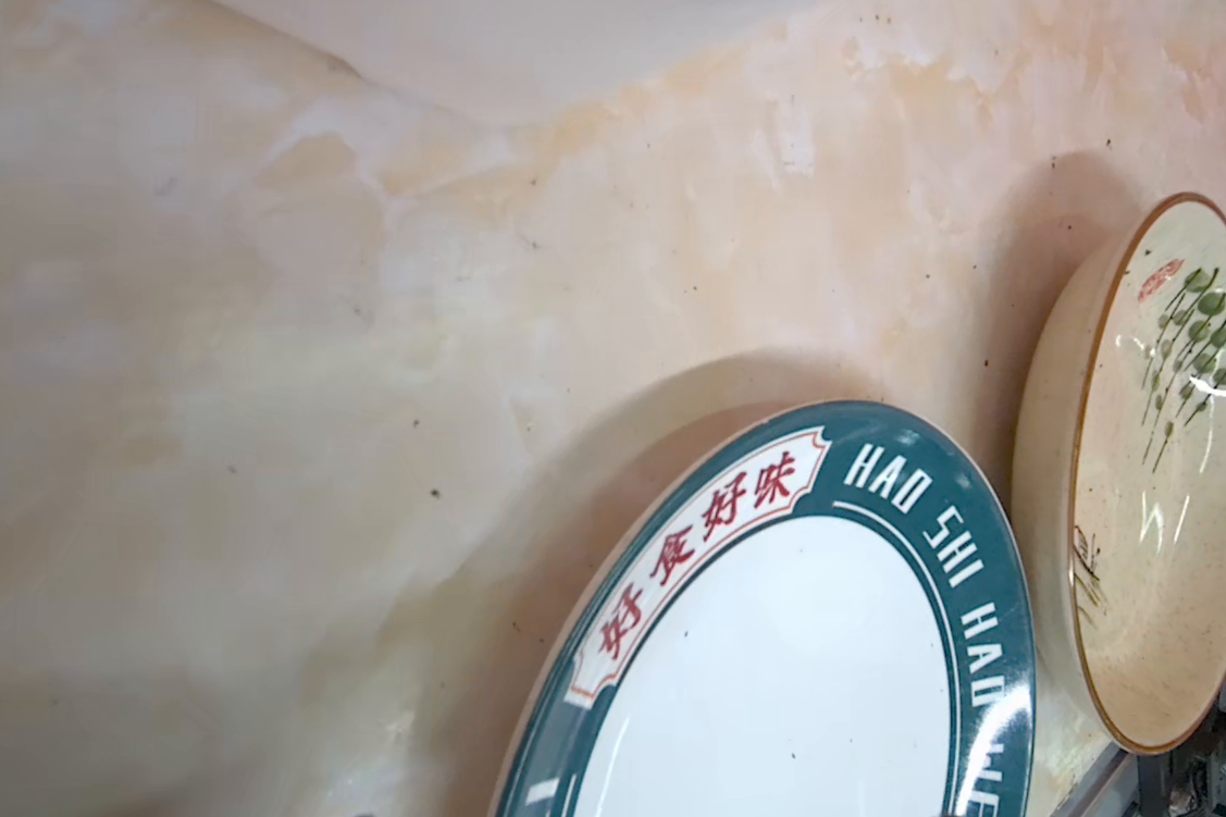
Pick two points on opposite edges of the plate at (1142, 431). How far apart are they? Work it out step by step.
Actual span ≈ 16.3 cm
Opposite edges: (1123, 744), (1155, 209)
Span in pixels = √((1155 - 1123)² + (744 - 209)²) = 536 px
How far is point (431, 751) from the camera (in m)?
0.129
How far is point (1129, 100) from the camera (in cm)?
28.3
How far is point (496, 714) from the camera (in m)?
0.136
